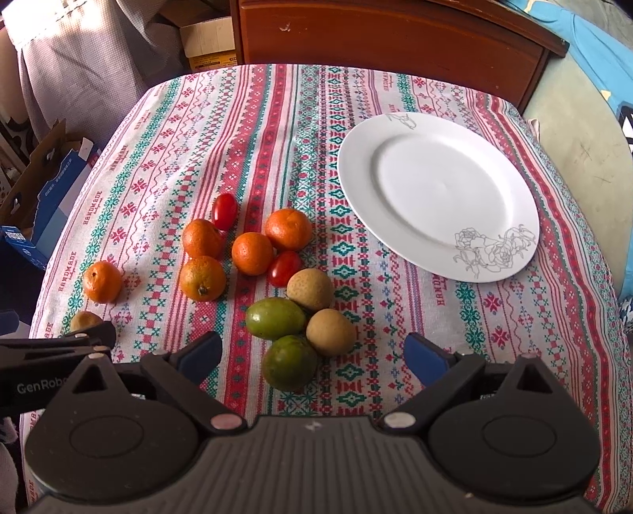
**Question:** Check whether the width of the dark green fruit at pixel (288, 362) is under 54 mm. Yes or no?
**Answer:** Yes.

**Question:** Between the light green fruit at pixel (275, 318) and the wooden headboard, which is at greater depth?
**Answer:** The wooden headboard.

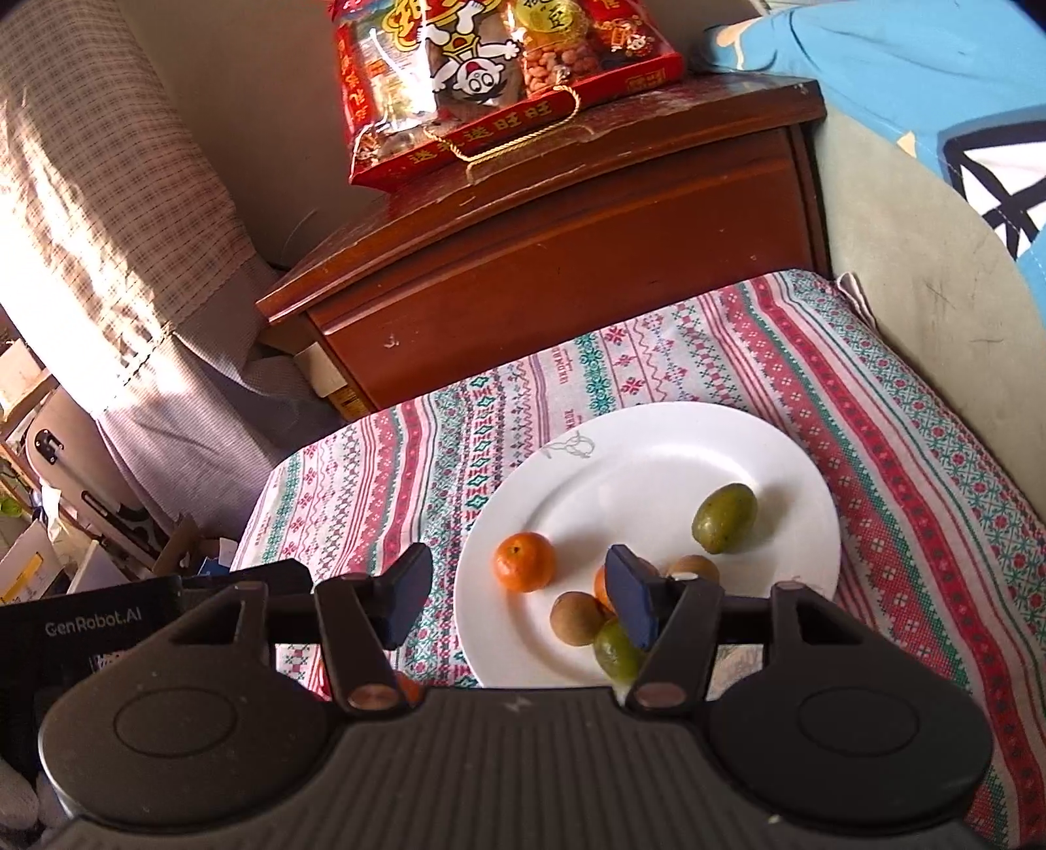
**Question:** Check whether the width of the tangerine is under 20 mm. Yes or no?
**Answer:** No.

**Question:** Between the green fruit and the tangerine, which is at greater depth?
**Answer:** The tangerine.

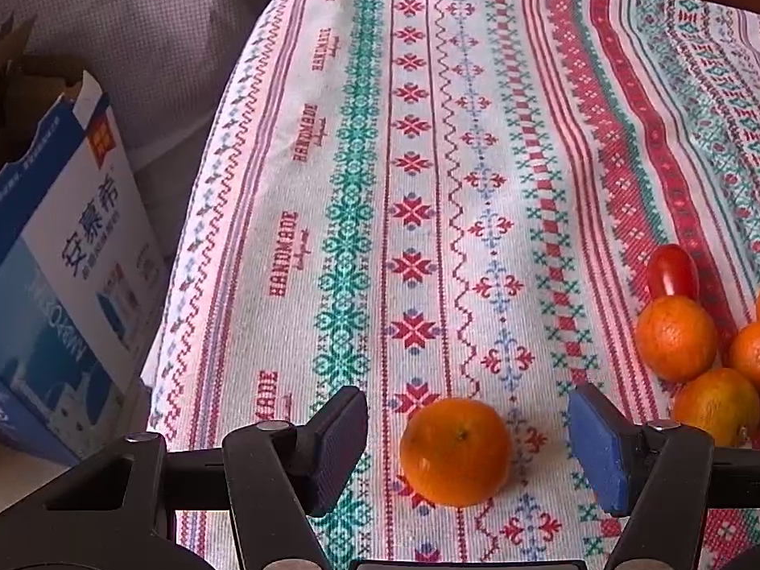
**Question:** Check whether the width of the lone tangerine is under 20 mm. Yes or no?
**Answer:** No.

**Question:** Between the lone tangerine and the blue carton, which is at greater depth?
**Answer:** The blue carton.

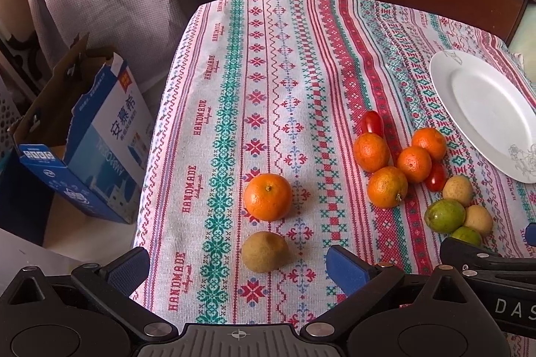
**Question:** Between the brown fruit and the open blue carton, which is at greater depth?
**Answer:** The open blue carton.

